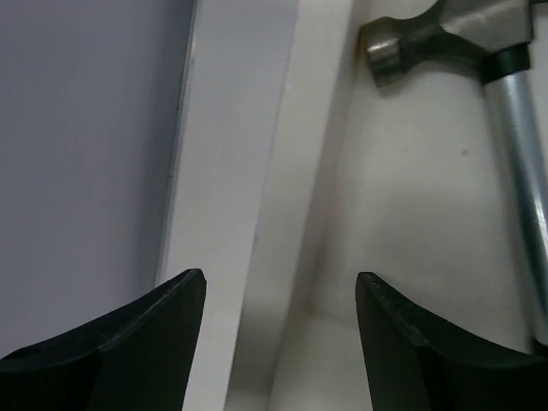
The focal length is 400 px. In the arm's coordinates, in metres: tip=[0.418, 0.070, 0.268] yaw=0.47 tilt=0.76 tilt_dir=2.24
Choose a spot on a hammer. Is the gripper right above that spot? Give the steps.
Hammer: pixel (478, 28)
Going straight down, the gripper lands at: (279, 279)
Error right in the picture ≈ 0.061 m
Error up in the picture ≈ 0.081 m
Picture right, in the arm's axes = (cos(yaw), sin(yaw)) = (cos(0.47), sin(0.47)) = (0.892, 0.453)
Picture up, in the arm's axes = (-sin(yaw), cos(yaw)) = (-0.453, 0.892)
Move = error right * picture right + error up * picture up = 0.061 * (0.892, 0.453) + 0.081 * (-0.453, 0.892) = (0.018, 0.100) m
New position = tip + move = (0.418, 0.070) + (0.018, 0.100) = (0.436, 0.170) m
Distance to move = sqrt(0.018^2 + 0.100^2) = 0.102 m
Lined up (within 0.02 m)? 0.102 >= 0.02, so no
